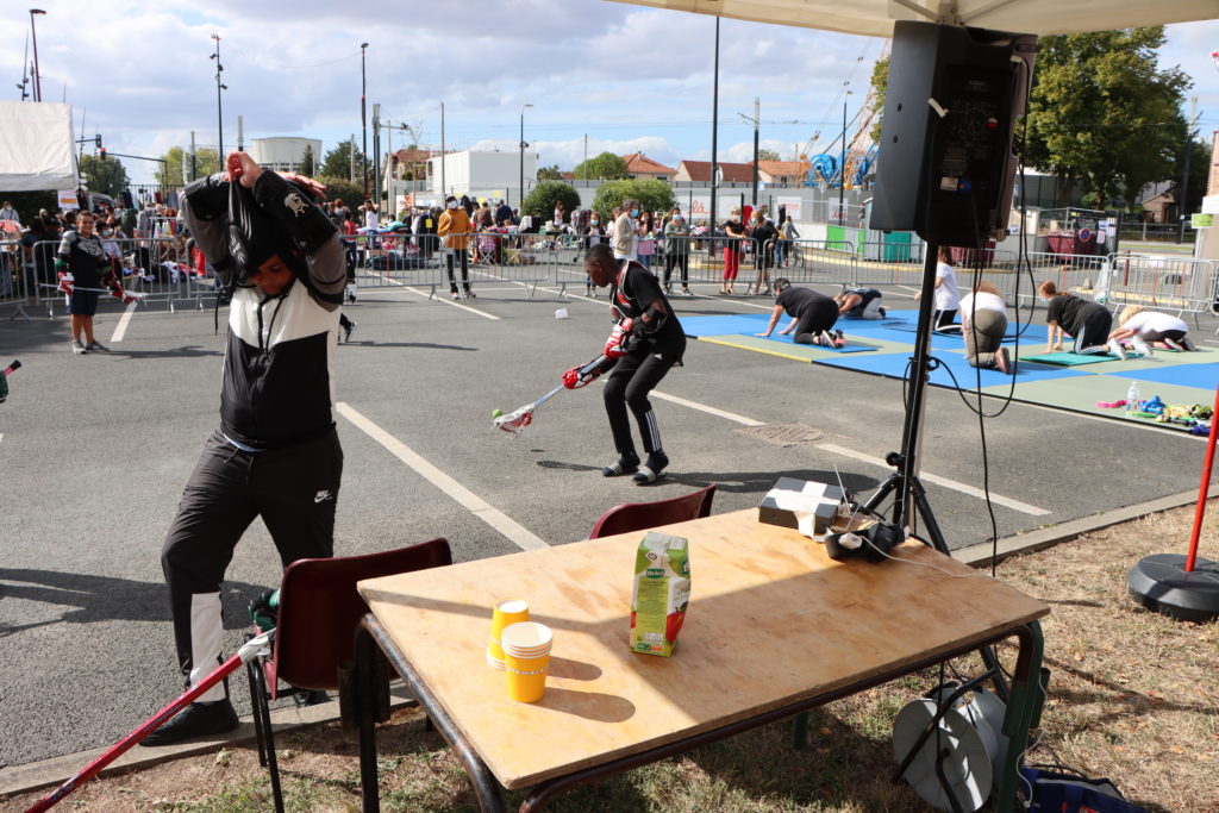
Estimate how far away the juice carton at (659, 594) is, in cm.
237.5
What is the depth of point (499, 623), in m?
2.324
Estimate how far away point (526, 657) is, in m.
2.156
